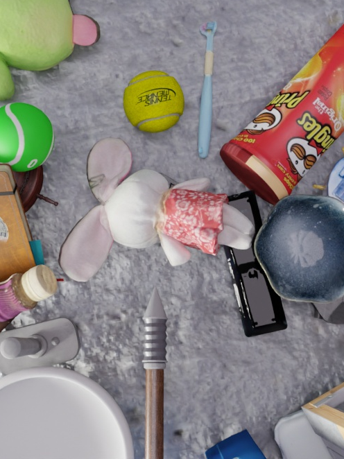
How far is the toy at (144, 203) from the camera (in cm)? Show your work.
Edges: (67, 235), (253, 234)
Real span ≈ 18.9 cm
Span in the image = √((253 - 67)² + (235 - 234)²) = 186 px
Focal length ≈ 640 px
Depth = focal length · real span / span in the image = 640 · 18.9 / 186 = 65.0 cm
